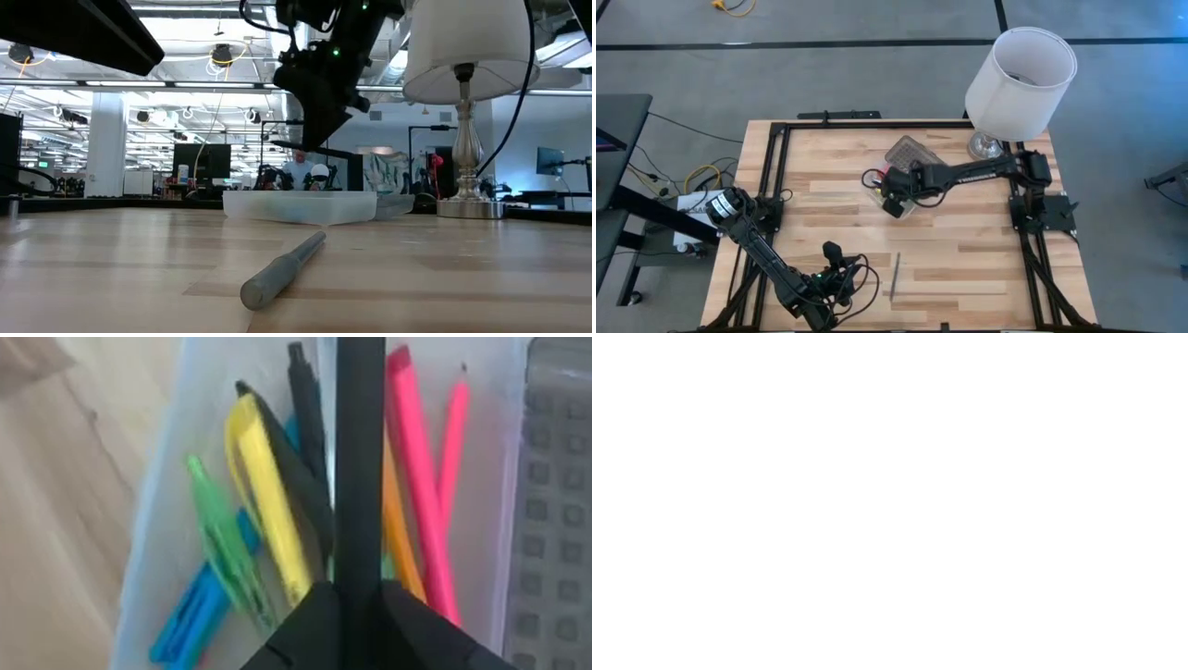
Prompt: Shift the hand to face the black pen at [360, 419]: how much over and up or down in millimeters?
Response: Just 0 mm to the right and 39 mm up.

